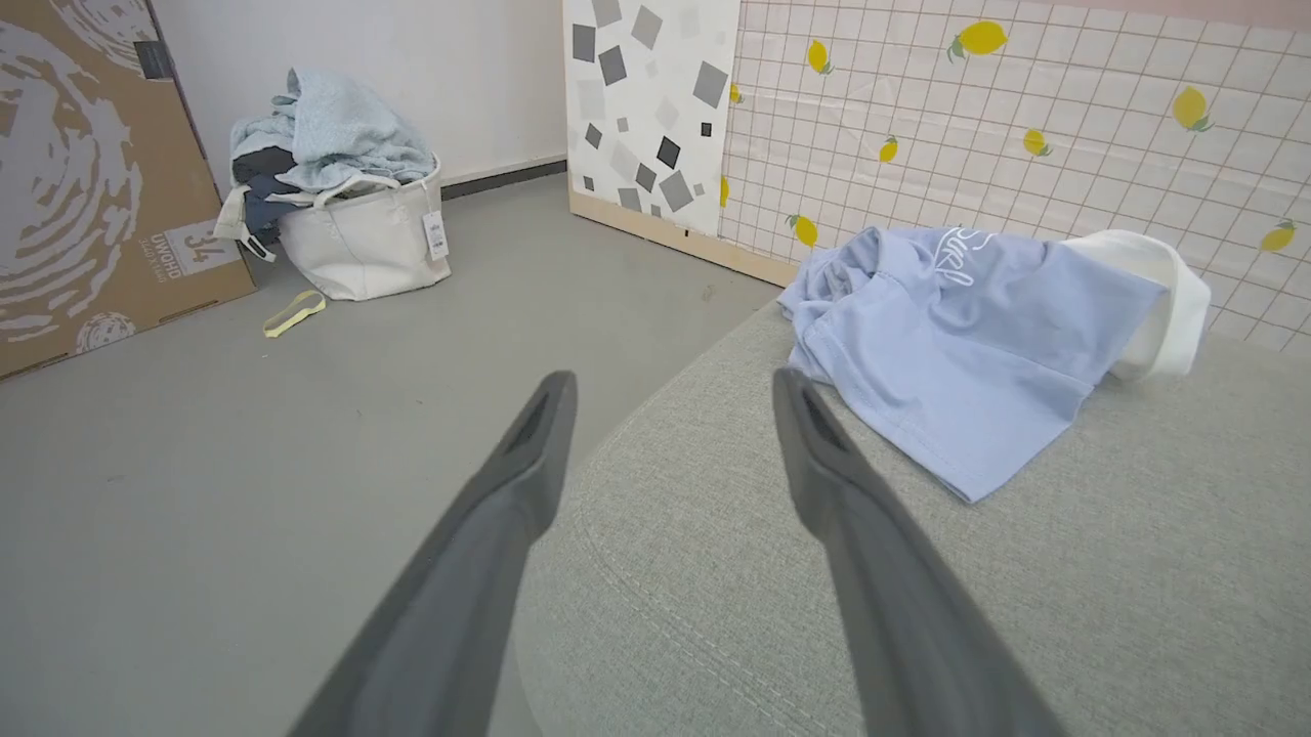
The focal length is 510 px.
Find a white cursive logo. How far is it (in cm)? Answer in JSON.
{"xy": [958, 242], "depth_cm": 33.2}
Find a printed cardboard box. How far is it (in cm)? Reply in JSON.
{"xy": [116, 264], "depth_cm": 92.5}
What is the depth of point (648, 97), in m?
1.19
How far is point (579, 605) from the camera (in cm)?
23.3
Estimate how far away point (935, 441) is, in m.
0.28
